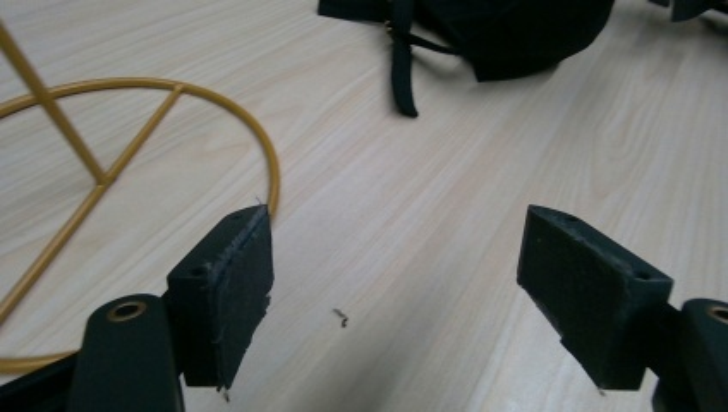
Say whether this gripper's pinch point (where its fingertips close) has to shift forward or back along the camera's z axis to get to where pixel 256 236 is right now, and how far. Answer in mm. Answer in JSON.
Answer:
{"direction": "back", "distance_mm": 29}

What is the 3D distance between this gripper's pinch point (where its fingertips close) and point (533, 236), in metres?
0.04

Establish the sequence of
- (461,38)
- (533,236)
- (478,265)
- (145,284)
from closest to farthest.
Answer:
(533,236) → (145,284) → (478,265) → (461,38)

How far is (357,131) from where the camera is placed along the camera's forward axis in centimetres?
21.7

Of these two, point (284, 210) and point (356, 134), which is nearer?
point (284, 210)

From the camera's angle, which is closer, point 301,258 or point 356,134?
point 301,258

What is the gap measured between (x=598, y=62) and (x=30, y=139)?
0.39 meters

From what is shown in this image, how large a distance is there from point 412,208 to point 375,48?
0.472ft

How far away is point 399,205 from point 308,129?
7.0cm

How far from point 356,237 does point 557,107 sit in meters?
0.18

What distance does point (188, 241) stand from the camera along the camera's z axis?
0.16 metres

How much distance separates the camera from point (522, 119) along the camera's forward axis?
24.2 cm

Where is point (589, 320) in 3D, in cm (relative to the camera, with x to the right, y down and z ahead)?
(4.6, 2.3, 7.5)

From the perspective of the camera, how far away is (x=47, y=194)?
0.17 metres

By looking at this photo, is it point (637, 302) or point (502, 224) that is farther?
point (502, 224)

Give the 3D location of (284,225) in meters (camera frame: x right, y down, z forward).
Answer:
(-0.037, 0.009, 0.173)

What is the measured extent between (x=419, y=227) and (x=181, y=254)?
0.352ft

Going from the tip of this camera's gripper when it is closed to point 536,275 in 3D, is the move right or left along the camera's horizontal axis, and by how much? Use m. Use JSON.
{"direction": "right", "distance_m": 0.034}

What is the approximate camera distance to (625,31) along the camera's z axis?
0.34 metres

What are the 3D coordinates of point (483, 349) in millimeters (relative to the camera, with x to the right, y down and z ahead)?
(48, 57, 149)

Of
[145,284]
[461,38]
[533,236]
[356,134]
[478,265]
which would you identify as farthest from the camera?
[461,38]

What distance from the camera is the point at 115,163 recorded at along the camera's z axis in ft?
0.58

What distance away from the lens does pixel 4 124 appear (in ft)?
0.62

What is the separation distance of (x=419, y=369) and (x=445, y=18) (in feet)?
0.86

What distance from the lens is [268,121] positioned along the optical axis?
21.3 cm

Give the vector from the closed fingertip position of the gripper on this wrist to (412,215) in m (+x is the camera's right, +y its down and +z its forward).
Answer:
(0.015, -0.003, 0.072)

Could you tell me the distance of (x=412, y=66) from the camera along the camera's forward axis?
26.5 cm
